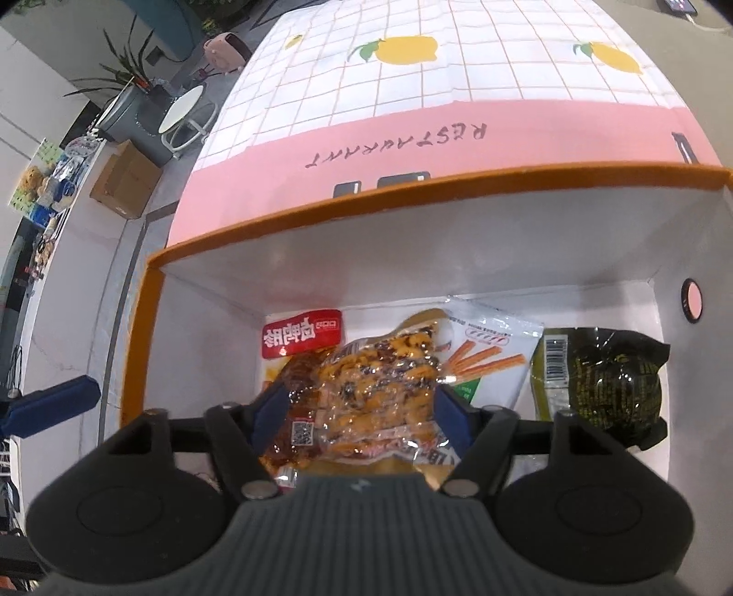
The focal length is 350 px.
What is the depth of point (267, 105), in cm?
37.6
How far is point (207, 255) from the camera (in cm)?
16.3
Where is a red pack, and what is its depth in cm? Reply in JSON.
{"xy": [314, 329], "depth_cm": 23.5}
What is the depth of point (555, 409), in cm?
16.2
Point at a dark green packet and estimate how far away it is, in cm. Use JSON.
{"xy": [601, 373], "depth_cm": 14.5}
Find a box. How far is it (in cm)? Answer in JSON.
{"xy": [128, 179], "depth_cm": 113.6}
